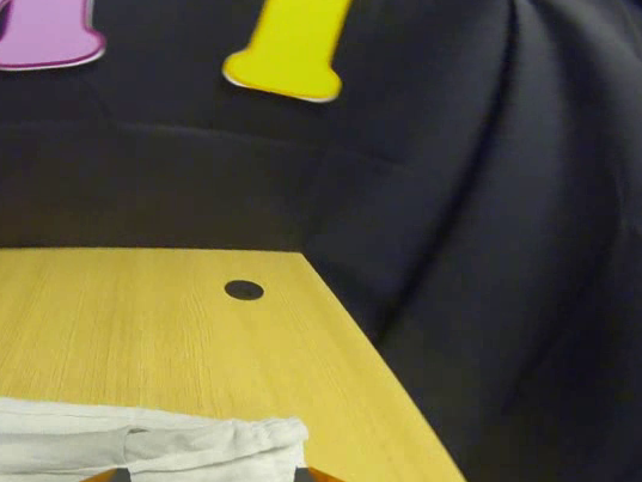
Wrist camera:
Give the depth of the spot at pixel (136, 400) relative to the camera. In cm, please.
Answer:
around 28.9 centimeters
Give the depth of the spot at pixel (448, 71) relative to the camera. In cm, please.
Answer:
around 61.9 centimeters
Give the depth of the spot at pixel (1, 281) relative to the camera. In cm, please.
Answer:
around 40.7 centimeters
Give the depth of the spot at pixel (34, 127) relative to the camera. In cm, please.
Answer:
around 38.6 centimeters
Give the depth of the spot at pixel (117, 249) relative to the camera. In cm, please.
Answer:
around 55.4 centimeters
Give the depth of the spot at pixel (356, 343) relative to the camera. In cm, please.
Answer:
around 47.0 centimeters
